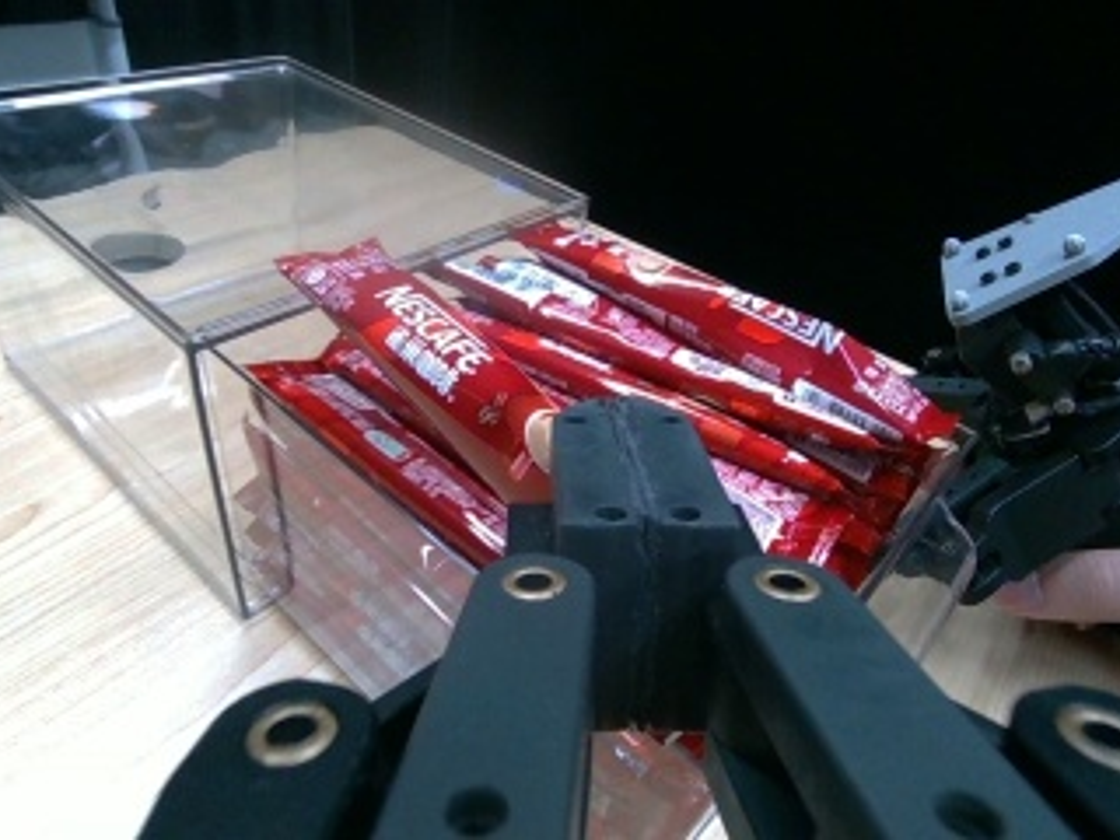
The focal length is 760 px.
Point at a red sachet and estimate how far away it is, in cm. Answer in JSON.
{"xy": [736, 323], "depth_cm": 22.1}
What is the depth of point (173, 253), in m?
0.361
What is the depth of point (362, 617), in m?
0.207
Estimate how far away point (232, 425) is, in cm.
19.8
